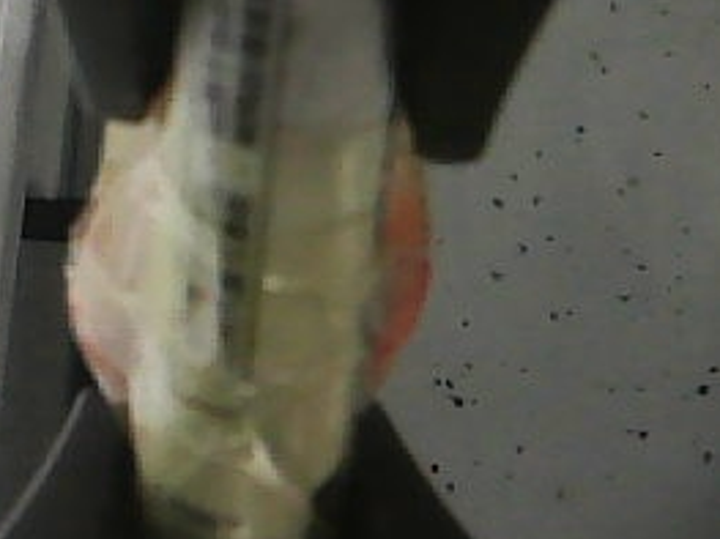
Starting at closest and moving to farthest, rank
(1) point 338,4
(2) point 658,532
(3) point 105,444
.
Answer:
(1) point 338,4, (3) point 105,444, (2) point 658,532

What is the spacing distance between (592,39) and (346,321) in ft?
3.231

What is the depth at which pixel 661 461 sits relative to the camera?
1.050 metres

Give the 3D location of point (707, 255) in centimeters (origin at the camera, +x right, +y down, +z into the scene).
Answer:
(25.6, -1.2, 103.7)

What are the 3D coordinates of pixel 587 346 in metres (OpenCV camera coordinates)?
(0.170, 0.056, 1.056)

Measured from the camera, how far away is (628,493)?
1055 mm

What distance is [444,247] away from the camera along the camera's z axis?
1.071m

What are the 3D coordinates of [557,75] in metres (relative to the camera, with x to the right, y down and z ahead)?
(0.152, -0.150, 1.050)

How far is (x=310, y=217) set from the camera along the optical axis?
8.8cm

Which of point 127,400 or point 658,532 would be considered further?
point 658,532

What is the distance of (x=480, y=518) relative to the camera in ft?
3.524

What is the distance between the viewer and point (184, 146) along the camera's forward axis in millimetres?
86

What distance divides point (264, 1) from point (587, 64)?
99.3cm

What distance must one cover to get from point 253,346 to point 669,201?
980 millimetres

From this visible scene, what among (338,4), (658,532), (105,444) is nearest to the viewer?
(338,4)

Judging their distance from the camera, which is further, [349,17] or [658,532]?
[658,532]

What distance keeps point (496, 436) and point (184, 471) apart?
98.8 cm

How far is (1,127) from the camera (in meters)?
0.253

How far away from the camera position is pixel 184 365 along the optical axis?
0.303ft

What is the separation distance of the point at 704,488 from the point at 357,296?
0.996 m

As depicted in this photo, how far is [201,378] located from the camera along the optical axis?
9.2cm

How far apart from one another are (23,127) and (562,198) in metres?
0.828

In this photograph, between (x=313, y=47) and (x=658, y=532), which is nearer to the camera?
(x=313, y=47)
